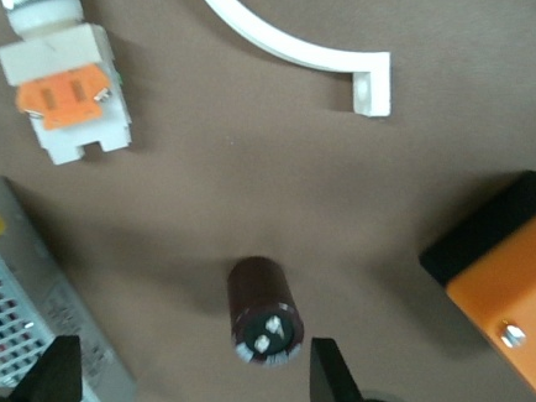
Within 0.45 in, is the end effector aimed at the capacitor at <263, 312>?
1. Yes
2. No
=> 2. No
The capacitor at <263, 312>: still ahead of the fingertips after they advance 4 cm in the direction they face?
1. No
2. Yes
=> 1. No
